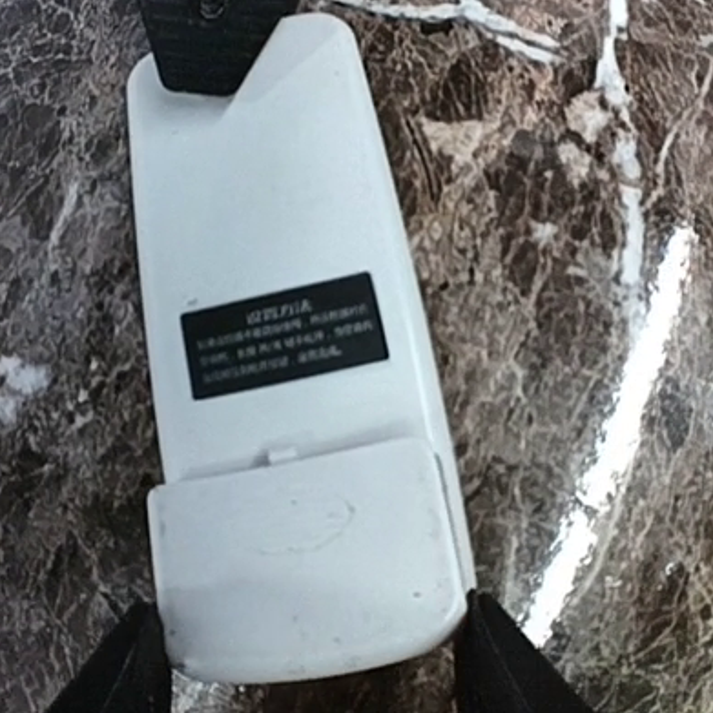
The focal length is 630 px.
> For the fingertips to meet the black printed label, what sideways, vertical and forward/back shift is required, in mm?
1 mm to the left, then 36 mm up, then 38 mm forward
